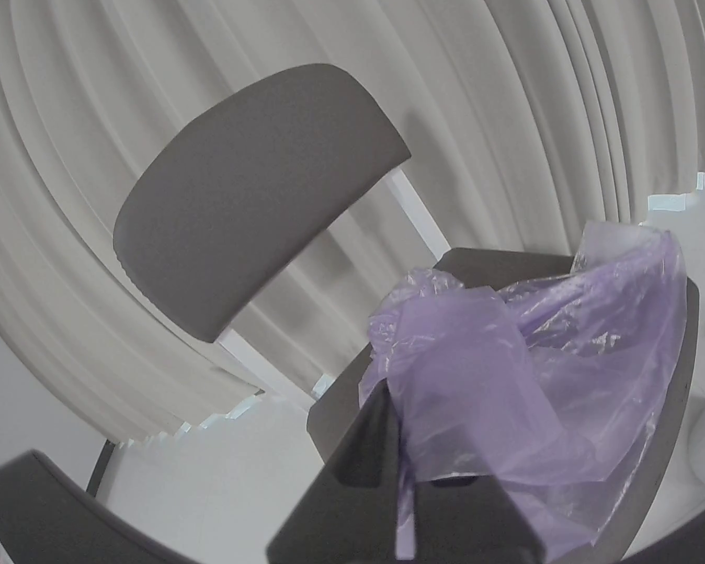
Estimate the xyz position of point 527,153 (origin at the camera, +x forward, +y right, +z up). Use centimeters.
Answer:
(48.9, 39.6, 28.8)

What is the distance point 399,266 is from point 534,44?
0.616m

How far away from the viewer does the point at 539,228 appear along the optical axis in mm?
627

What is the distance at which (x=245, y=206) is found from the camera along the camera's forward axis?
304 mm

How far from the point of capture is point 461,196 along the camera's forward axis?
0.559 metres

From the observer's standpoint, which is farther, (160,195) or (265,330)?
(265,330)

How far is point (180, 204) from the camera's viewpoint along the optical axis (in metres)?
0.273

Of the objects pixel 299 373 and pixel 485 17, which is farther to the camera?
pixel 299 373

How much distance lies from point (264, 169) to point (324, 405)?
1.039ft

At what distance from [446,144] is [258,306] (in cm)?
65.9

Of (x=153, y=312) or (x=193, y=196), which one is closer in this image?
(x=193, y=196)

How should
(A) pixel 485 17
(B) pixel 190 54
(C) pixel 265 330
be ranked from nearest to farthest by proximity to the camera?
(A) pixel 485 17, (B) pixel 190 54, (C) pixel 265 330

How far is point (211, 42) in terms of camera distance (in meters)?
0.423

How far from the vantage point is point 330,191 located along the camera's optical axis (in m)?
0.342

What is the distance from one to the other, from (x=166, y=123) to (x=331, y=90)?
19.17 inches

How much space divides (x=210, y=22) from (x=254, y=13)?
0.330ft

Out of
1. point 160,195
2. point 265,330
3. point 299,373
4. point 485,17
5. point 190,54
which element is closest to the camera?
point 160,195

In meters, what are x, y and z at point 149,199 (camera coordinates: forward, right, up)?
(0.258, -0.227, 0.082)

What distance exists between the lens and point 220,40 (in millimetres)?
403

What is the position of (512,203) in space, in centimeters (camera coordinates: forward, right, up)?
(64.4, 44.1, 20.9)

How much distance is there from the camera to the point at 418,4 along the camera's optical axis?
0.385 metres

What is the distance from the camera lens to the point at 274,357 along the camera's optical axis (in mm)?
896

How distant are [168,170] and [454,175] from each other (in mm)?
518
